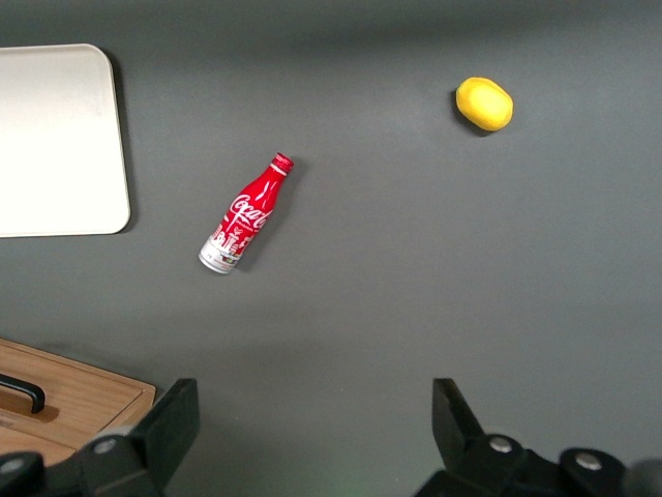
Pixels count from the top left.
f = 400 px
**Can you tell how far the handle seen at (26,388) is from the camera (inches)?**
20.7 inches

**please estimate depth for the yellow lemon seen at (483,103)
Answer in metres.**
0.530 metres

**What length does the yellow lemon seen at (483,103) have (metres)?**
0.084 metres

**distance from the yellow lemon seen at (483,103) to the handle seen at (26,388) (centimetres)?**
71.9 centimetres

